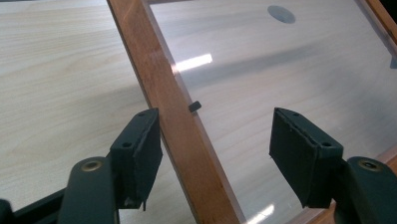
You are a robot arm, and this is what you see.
**Less than 30 centimeters between the lens and the spot at 141,35? True or false?**
True.

**What is the depth separation between the spot at 152,160 and the spot at 33,85, the farther of the two? [centimetres] Number only.**
9.7

**Estimate depth: the spot at 244,166. [centimetres] Number only.**
18.2

**In this picture, how far from the camera is the spot at 209,191? [centimetres] Number only.**
8.4

**For the log: distance between the spot at 289,145 and the spot at 141,35? [centimetres] Number only.**
8.7

**From the camera, how far is the spot at 289,145? [centimetres] Number only.**
8.2

**Would you say the spot at 219,198 sits under 10 centimeters away from the camera? True or false?**
True.

**how far between the spot at 152,160 and the spot at 209,191
[centimetres] Number only.**
2.5

